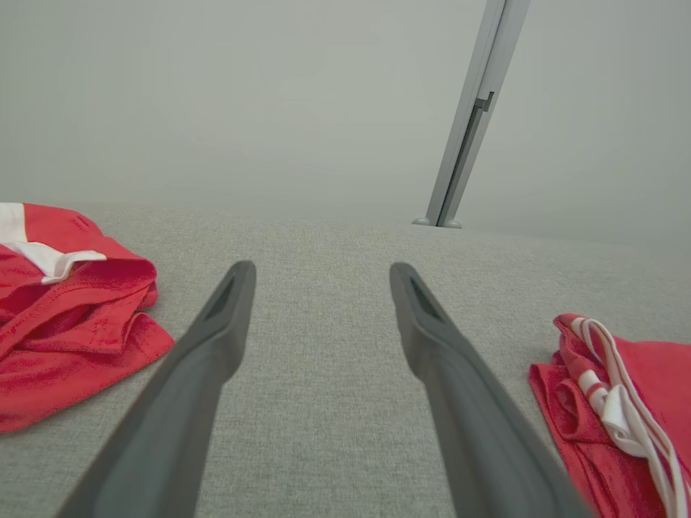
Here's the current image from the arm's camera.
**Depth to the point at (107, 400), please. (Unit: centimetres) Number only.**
19.4

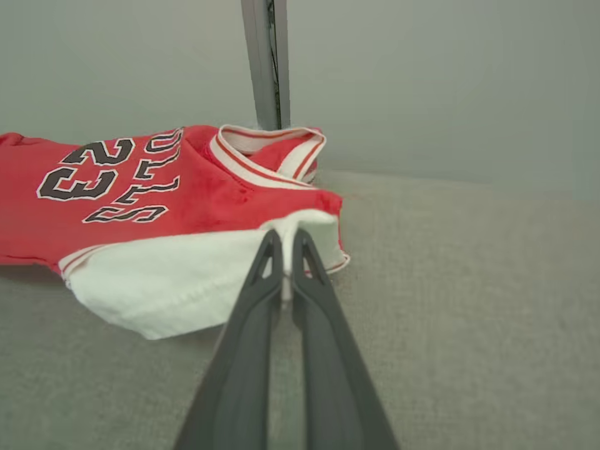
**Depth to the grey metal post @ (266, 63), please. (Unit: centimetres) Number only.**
47.6

